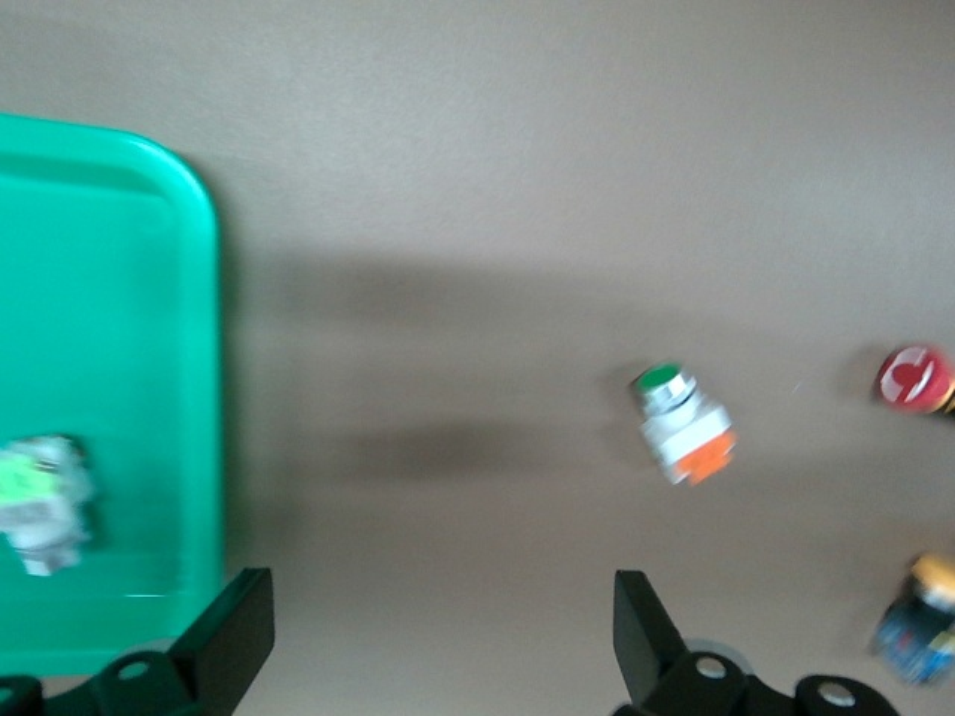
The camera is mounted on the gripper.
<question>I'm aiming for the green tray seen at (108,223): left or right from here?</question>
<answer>The answer is left.</answer>
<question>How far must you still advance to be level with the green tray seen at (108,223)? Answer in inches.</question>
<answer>About 4.3 in along the axis.</answer>
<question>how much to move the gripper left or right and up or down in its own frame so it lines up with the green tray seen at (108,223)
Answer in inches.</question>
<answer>Go 6.3 in to the left and 4.6 in up.</answer>
